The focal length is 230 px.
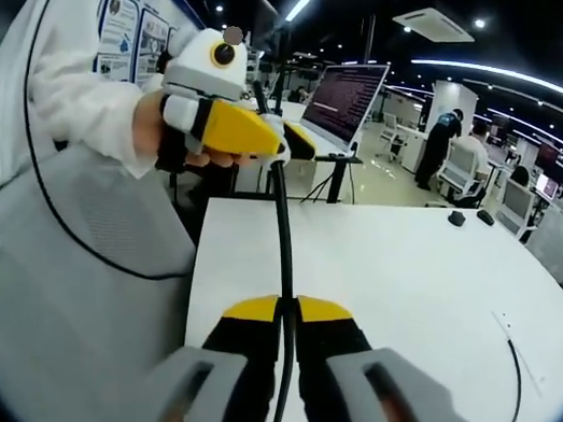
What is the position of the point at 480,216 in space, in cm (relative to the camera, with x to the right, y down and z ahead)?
(84.4, 4.2, 69.0)

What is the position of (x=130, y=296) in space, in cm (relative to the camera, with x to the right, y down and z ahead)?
(-17.8, 10.3, 21.1)

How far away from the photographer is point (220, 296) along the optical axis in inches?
12.38

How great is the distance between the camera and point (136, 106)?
0.189 meters

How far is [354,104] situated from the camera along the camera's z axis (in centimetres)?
51.1

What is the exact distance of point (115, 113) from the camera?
0.592 feet

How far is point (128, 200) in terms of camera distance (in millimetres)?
246

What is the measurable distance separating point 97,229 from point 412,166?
13.982ft

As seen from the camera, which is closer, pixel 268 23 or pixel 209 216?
pixel 209 216

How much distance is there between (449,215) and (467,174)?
1.894 meters

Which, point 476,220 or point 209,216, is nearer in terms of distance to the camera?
point 209,216

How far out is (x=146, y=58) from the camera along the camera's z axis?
1867 mm

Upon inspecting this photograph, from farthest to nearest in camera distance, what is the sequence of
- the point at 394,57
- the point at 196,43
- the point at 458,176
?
the point at 394,57 > the point at 458,176 > the point at 196,43

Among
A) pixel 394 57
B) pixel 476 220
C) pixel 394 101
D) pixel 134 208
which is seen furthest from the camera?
pixel 394 101

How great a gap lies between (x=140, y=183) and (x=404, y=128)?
14.809 ft

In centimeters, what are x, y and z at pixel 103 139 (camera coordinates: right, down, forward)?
(-19.9, -7.5, 18.6)

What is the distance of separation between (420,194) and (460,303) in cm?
297.9

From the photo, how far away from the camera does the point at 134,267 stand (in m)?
0.232

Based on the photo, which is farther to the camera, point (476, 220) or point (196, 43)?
point (476, 220)

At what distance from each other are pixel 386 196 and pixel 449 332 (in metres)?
2.575

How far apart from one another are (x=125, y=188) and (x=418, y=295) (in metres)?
0.506

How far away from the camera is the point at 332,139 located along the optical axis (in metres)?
0.574

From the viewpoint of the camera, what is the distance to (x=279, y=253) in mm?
419
